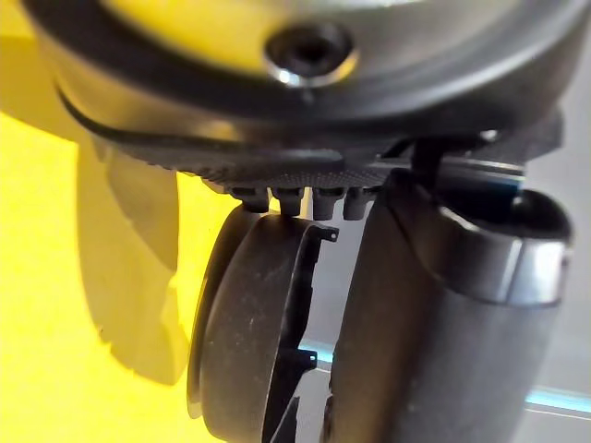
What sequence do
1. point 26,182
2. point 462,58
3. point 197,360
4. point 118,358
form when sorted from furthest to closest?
point 197,360 → point 118,358 → point 26,182 → point 462,58

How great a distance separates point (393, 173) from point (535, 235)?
0.03 metres

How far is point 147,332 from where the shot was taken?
0.11m

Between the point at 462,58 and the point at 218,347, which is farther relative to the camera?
the point at 218,347

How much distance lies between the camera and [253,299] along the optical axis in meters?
0.13

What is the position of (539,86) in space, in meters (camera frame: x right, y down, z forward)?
(0.039, -0.025, 0.046)

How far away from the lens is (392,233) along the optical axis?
6.4 cm

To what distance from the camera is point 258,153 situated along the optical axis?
54mm

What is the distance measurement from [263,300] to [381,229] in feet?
0.27

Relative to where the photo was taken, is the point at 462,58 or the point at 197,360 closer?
the point at 462,58

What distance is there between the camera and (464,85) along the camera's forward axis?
43 millimetres

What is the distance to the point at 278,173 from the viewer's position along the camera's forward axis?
0.229 ft

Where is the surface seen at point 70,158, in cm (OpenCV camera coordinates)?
(-6.3, -2.1, 7.3)

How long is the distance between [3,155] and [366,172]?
0.08 meters

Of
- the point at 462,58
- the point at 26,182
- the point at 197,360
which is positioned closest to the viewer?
the point at 462,58

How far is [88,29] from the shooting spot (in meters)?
0.04

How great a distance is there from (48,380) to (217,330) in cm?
6.4

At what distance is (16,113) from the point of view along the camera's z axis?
0.06 meters

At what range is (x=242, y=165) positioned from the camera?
64 millimetres

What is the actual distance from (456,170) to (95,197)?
96 mm

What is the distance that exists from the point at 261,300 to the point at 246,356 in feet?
0.09

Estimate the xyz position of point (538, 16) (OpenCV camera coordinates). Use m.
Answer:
(0.033, -0.031, 0.038)
